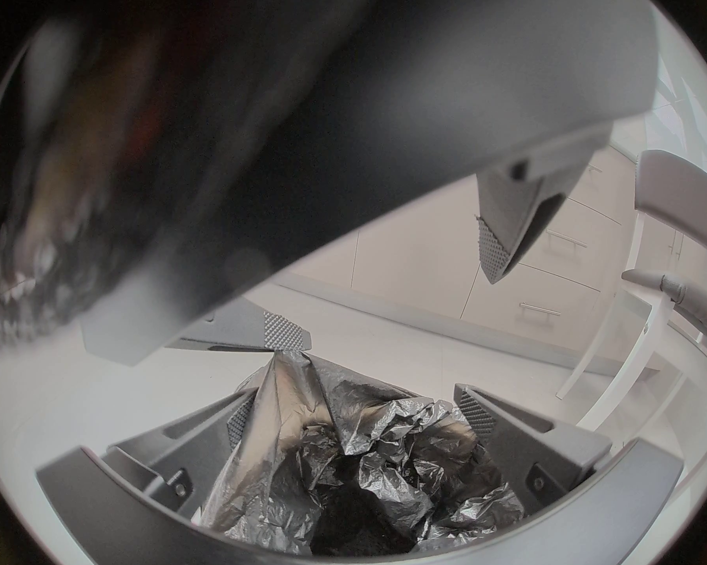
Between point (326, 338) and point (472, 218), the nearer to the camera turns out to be point (472, 218).
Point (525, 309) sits 505 mm from the camera.
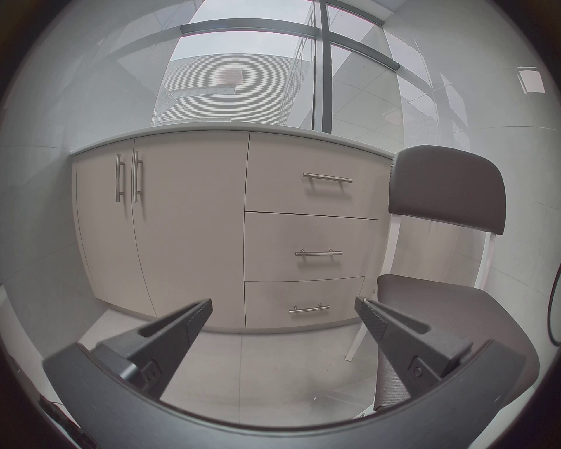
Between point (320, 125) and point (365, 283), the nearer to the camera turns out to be point (365, 283).
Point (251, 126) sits 352 mm from the camera.
